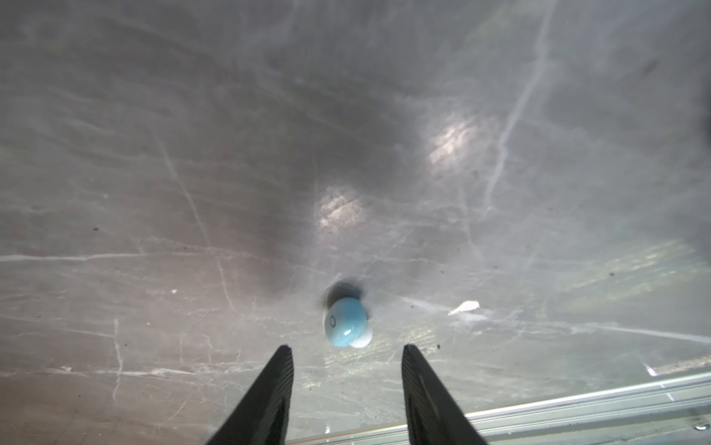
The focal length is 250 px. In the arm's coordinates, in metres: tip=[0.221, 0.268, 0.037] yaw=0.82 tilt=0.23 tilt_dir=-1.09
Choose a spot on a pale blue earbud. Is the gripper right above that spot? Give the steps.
Pale blue earbud: at (344, 322)
Where the gripper would land: (346, 335)
Gap right in the picture ≈ -0.001 m
Gap up in the picture ≈ 0.004 m
Picture right, in the arm's axes = (cos(yaw), sin(yaw)) = (cos(0.82), sin(0.82)) = (0.682, 0.731)
Picture up, in the arm's axes = (-sin(yaw), cos(yaw)) = (-0.731, 0.682)
Move = gap right * picture right + gap up * picture up = -0.001 * (0.682, 0.731) + 0.004 * (-0.731, 0.682) = (-0.004, 0.002) m
New position = tip + move = (0.221, 0.268) + (-0.004, 0.002) = (0.217, 0.270) m
Length of the move = sqrt((-0.004)^2 + 0.002^2) = 0.004 m
Lined up (within 0.02 m)? 0.004 < 0.02, so yes
